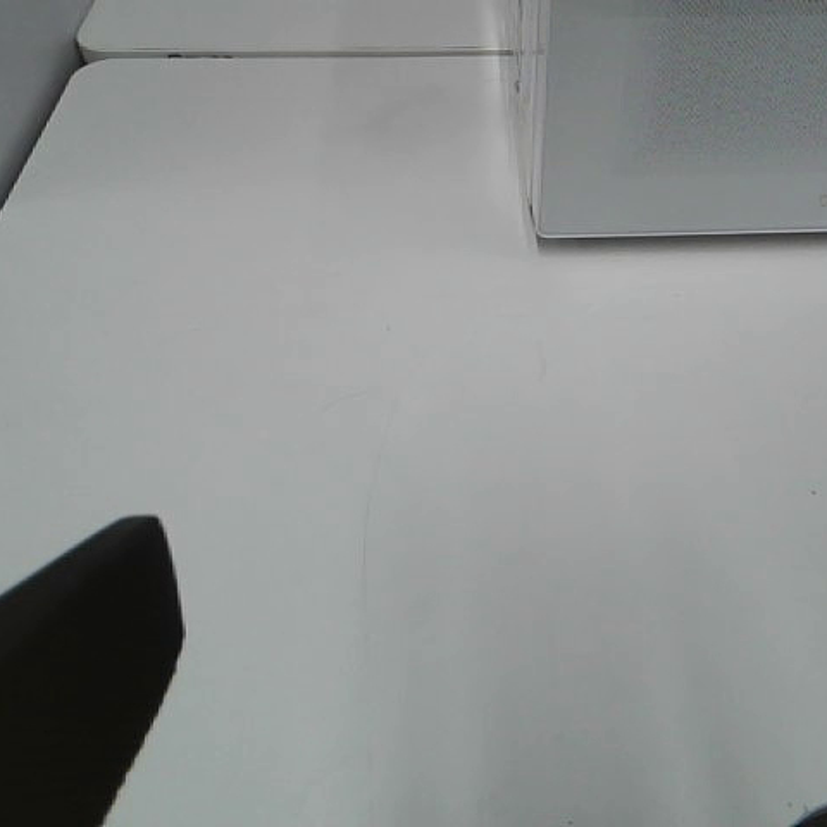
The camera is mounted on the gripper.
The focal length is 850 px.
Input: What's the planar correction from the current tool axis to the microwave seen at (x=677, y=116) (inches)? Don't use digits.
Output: Right by four inches and up by two inches.
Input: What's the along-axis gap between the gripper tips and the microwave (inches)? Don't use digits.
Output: Fifteen inches.
